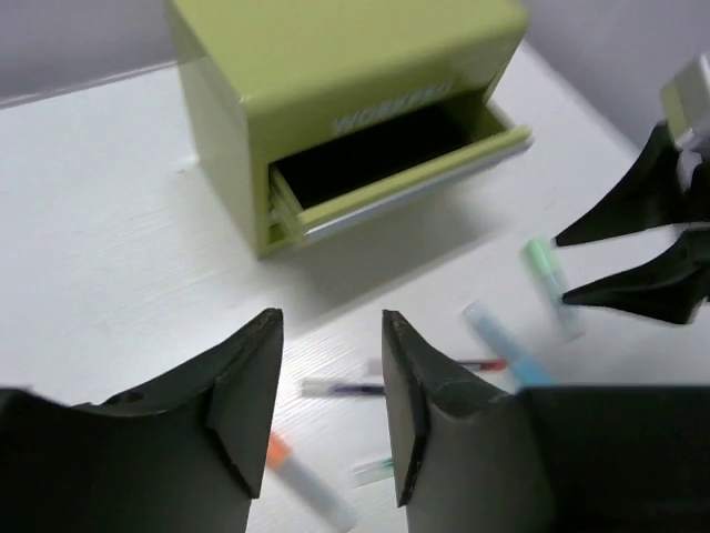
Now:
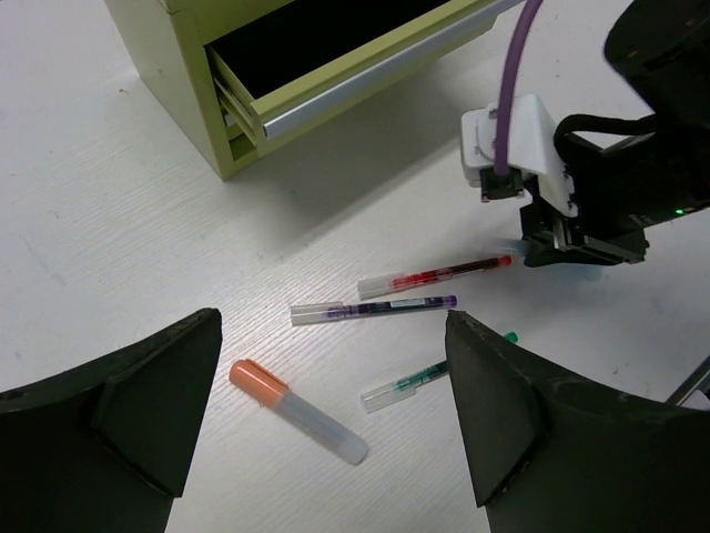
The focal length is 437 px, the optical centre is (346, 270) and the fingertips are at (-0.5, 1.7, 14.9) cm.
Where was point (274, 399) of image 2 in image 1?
[278, 460]
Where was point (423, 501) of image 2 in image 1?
out of view
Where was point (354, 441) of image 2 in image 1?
[342, 510]
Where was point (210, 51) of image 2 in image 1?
[272, 168]
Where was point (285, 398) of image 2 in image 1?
[288, 461]
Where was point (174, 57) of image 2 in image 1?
[238, 160]
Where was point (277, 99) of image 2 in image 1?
[321, 213]
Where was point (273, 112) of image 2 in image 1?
[316, 223]
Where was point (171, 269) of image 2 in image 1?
[201, 331]
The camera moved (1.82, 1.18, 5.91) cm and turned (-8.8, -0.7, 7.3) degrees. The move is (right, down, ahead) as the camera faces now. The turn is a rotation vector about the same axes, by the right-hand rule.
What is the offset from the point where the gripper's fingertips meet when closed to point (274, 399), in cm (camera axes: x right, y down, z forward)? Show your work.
Match in image 1: (278, 460)
Lens distortion: small
With the camera's turn undone = (278, 460) rotated by (8.8, 0.7, -7.3) degrees = (306, 391)
Parallax in x = 306 − 274 = 32 px
Pixels from centre = 306 − 346 = -40 px
Depth = (focal length × move right − pixels from centre × move ahead) / parallax = (437 × 1.82 − (-40) × 5.91) / 32 = (795.34 − (-236.4)) / 32 = 1031.74 / 32 = 32.2 cm
Right of the camera = (x − centre x) × depth / focal length = (274 − 346) × 32.2 / 437 = -5.3 cm
Down from the camera = (y − centre y) × depth / focal length = (399 − 270) × 32.2 / 437 = 9.5 cm
Offset = (right, down, depth) − fingertips = (-5.3, 9.5, 32.2) − (-0.5, 1.7, 14.9) = (-4.8, 7.8, 17.3) cm
Is that point where the fingertips would close? no
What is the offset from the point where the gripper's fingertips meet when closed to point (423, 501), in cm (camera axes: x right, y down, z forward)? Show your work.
Match in image 1: out of view, so can't triangulate
Depth by eye ≈ 32.4 cm
Right of the camera ≈ 5.8 cm
Down from the camera ≈ 17.3 cm
Offset = (right, down, depth) − fingertips = (5.8, 17.3, 32.4) − (-0.5, 1.7, 14.9) = (6.3, 15.6, 17.5) cm
Is that point where the fingertips would close? no
